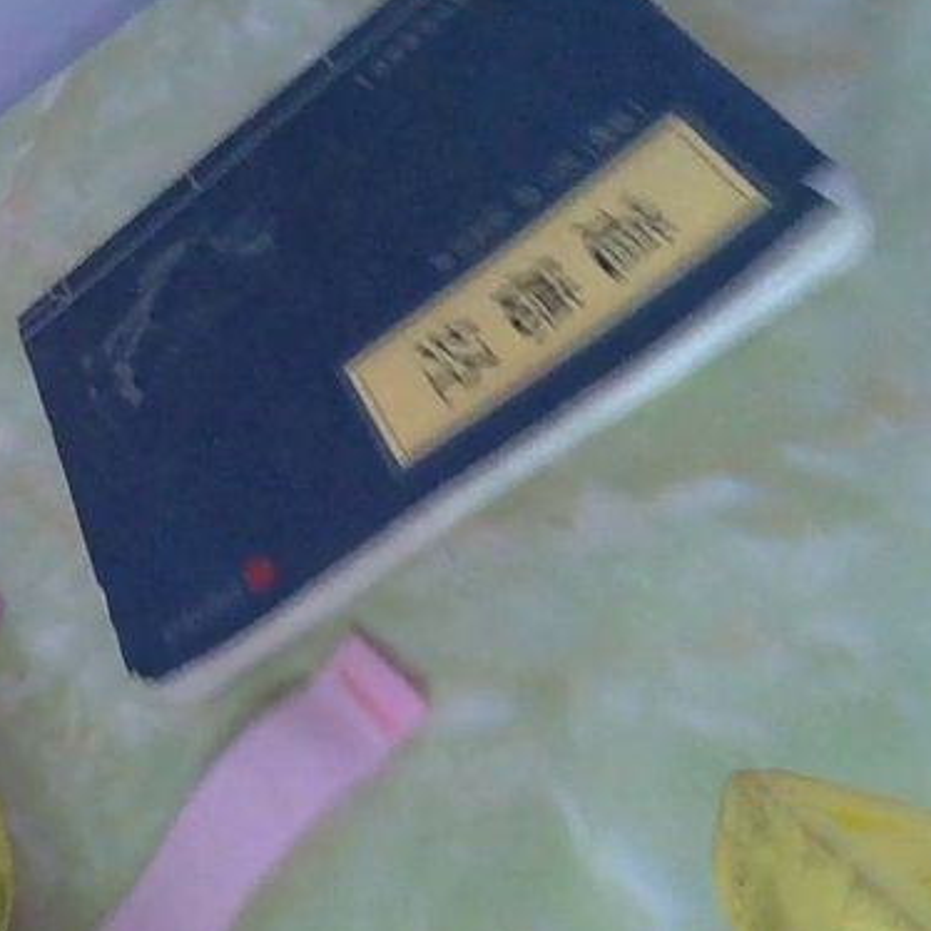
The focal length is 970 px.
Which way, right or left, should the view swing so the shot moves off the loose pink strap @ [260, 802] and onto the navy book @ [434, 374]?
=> right
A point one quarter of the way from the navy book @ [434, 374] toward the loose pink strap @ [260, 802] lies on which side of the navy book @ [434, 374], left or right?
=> left
